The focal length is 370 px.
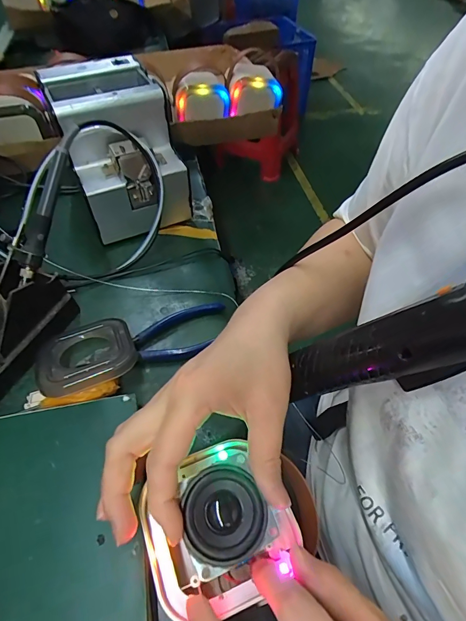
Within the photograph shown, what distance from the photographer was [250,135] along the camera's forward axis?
0.65 metres

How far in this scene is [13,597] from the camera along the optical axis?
23.1 centimetres

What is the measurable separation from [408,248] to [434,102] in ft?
0.29

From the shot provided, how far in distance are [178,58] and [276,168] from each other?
1020 millimetres

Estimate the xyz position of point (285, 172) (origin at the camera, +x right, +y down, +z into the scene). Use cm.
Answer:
(25.2, -66.6, 178.1)

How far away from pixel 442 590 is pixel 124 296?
1.192 feet

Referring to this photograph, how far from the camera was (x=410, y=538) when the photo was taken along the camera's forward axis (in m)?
0.23

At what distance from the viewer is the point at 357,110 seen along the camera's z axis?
2376 mm

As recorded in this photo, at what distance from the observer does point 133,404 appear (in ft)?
1.03

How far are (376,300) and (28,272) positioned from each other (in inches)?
12.57

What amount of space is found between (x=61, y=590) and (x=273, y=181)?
67.62 inches

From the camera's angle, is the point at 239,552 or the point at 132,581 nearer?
the point at 239,552

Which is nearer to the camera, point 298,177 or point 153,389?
point 153,389

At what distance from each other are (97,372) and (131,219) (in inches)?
8.45

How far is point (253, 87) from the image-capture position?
1.960 feet

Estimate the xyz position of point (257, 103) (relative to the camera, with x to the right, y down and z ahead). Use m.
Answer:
(0.041, -0.342, 0.609)

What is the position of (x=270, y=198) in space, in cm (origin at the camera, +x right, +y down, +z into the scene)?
(17.2, -51.3, 168.5)

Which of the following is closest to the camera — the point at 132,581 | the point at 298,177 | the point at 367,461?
the point at 132,581

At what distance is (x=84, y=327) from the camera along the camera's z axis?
1.227 ft

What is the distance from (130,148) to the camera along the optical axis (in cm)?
43.3

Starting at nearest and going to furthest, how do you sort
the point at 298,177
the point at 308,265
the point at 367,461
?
the point at 367,461 < the point at 308,265 < the point at 298,177

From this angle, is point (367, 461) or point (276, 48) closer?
point (367, 461)

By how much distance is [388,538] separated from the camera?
0.845ft
